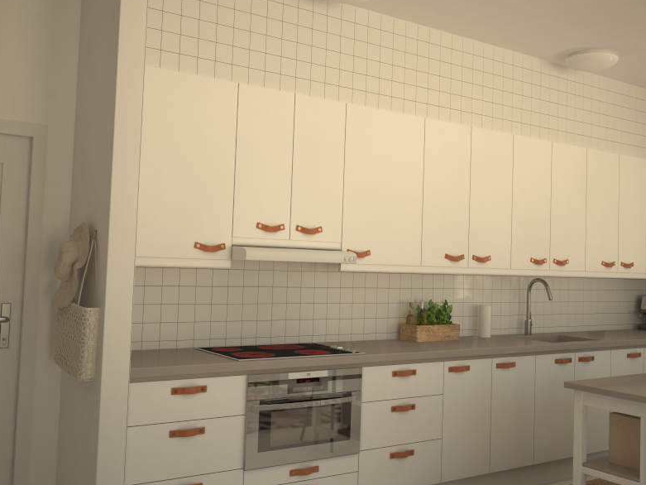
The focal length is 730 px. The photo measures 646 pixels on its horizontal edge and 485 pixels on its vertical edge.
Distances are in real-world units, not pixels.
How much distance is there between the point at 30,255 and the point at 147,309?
0.65 meters

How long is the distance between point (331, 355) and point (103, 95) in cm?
171

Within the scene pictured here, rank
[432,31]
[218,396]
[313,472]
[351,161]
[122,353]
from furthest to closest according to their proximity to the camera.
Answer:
[432,31], [351,161], [313,472], [218,396], [122,353]

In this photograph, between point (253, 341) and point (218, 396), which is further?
point (253, 341)

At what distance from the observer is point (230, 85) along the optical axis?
3751 millimetres

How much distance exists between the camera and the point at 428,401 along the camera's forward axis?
13.8 ft

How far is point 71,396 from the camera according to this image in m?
3.45

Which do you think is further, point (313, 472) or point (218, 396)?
point (313, 472)

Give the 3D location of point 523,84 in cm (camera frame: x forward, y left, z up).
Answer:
(501, -139, 109)

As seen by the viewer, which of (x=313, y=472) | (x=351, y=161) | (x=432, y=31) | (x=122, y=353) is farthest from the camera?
(x=432, y=31)

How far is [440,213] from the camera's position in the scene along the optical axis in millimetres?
4563

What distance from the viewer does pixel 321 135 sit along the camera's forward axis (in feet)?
13.3

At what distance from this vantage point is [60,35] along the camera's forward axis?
11.8 ft

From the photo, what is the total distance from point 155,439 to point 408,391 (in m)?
1.47

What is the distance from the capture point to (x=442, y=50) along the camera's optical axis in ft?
15.1

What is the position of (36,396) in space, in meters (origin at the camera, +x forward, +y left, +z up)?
(3.55, 1.36, -0.74)

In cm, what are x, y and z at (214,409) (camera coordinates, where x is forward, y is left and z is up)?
(346, 50, -78)

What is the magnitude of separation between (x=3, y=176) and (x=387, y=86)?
2163 mm

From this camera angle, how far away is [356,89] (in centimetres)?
421

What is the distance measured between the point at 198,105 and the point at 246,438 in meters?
1.64

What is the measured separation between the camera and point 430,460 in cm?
421

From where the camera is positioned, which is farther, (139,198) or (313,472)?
(313,472)

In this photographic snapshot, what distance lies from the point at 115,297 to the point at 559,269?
3293 mm
